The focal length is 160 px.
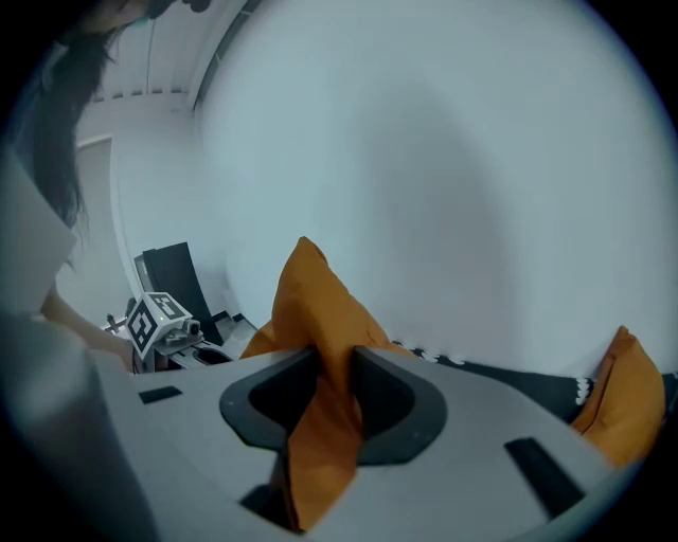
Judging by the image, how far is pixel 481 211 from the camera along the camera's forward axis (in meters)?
0.225

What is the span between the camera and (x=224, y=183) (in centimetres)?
92.1

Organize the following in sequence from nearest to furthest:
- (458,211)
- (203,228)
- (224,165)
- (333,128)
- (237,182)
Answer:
1. (458,211)
2. (333,128)
3. (237,182)
4. (224,165)
5. (203,228)

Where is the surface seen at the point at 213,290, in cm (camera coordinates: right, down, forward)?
(-150.9, 24.5, 162.7)

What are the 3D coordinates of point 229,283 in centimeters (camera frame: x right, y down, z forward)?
(-122.3, 14.4, 157.8)

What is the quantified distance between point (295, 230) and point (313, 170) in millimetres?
221

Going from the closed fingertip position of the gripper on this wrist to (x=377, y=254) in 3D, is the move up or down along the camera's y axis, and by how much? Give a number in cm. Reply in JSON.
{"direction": "up", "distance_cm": 9.2}

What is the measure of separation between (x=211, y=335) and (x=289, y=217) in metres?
1.486

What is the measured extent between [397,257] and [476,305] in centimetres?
20.5

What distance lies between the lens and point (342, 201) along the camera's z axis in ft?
1.329

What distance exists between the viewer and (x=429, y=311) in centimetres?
35.0

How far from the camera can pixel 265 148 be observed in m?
0.531

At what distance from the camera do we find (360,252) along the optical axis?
42.4 centimetres

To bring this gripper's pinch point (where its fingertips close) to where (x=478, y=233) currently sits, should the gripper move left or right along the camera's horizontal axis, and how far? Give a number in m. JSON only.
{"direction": "right", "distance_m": 0.267}

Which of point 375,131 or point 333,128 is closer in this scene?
point 375,131

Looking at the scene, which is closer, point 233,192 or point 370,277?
point 370,277

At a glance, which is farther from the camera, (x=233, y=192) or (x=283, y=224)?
(x=233, y=192)

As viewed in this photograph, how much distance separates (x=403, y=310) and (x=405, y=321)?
0.033 meters

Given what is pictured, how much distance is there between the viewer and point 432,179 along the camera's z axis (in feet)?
0.854

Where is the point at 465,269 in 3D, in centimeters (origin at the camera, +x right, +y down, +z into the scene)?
(25.5, -0.2, 27.4)

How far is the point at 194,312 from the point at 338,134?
5.471 ft

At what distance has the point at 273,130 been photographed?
469mm

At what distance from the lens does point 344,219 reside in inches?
16.55

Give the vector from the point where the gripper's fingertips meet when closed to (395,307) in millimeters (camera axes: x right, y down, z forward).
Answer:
(157, 47, 301)

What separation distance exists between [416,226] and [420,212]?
29 mm

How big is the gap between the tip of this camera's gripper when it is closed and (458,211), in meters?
0.319

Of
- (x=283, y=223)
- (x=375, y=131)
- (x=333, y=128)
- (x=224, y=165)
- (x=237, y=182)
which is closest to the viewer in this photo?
(x=375, y=131)
